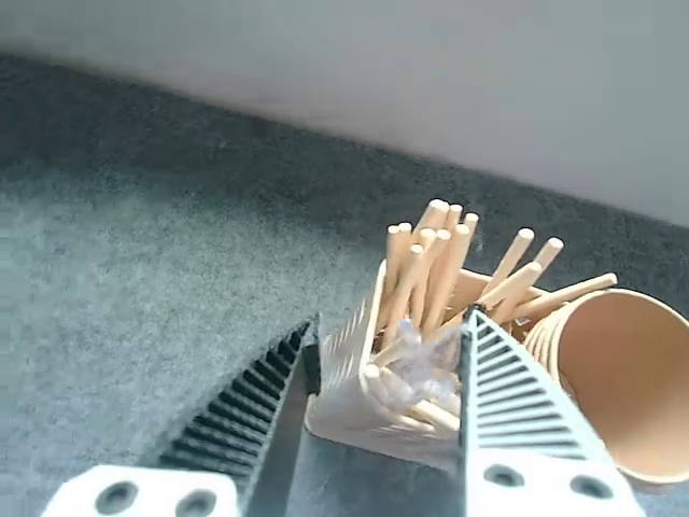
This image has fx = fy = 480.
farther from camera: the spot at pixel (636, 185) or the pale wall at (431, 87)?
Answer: the spot at pixel (636, 185)
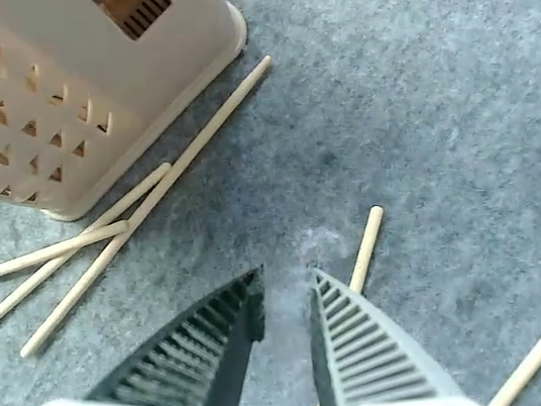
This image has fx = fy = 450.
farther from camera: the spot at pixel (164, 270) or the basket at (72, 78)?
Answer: the spot at pixel (164, 270)
